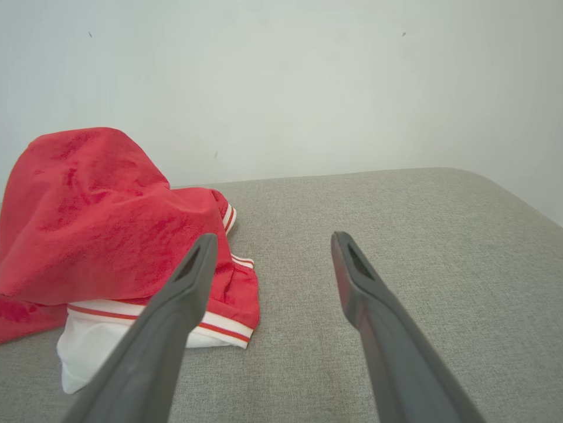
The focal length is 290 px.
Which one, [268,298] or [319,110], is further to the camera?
[319,110]

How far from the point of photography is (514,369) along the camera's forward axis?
0.184 meters

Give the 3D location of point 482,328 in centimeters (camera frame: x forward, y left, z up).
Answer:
(21.2, -15.8, -9.2)

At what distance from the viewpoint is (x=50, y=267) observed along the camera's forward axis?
0.586ft

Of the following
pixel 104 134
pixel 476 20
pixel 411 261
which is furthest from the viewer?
pixel 476 20

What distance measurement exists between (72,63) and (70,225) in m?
0.537

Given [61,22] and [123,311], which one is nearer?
[123,311]

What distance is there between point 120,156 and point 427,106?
0.583 meters

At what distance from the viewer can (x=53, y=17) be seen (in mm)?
524

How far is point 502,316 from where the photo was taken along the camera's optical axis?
8.62 inches

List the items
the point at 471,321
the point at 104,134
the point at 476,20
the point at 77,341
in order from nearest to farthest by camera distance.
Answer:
the point at 77,341 → the point at 471,321 → the point at 104,134 → the point at 476,20

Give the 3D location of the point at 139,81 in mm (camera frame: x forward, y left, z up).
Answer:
(575, 279, 254)

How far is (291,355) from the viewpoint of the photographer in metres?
0.204

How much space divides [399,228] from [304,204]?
126 mm

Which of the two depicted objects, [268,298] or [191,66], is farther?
[191,66]

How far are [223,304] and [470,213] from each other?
31.7 cm

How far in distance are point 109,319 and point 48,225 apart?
0.079 metres

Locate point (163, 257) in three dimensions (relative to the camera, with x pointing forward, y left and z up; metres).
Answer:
(0.225, 0.094, -0.036)

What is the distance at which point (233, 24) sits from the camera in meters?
0.534

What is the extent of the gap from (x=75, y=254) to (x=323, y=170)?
0.538m

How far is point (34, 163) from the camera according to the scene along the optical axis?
212mm

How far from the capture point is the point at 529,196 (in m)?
0.684

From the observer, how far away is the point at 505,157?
25.21 inches
